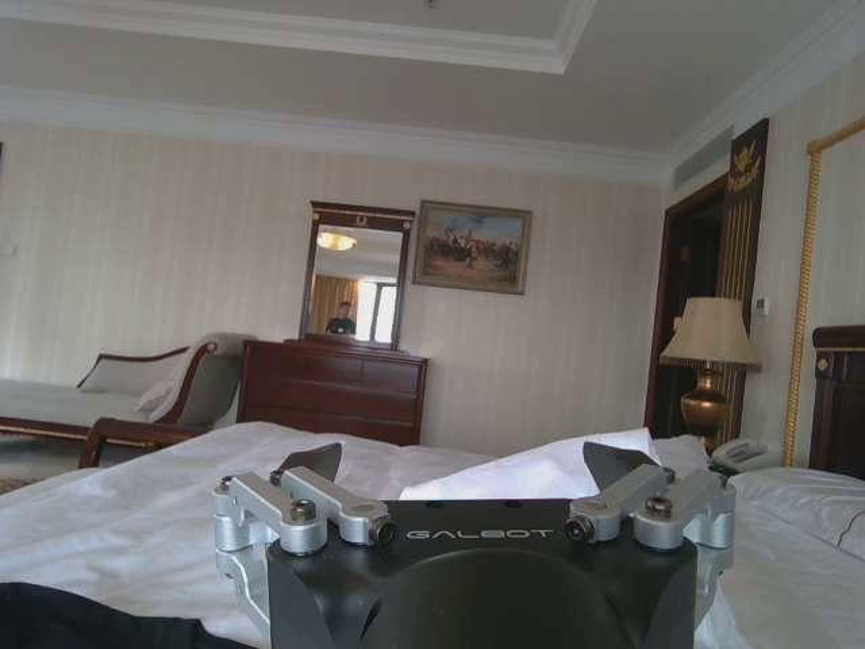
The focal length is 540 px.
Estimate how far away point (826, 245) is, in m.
2.076
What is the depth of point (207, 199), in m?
3.760
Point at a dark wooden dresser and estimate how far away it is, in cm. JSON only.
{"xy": [304, 386], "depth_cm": 326.7}
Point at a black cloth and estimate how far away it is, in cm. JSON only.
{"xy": [41, 618], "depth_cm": 46.0}
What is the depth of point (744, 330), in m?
2.391
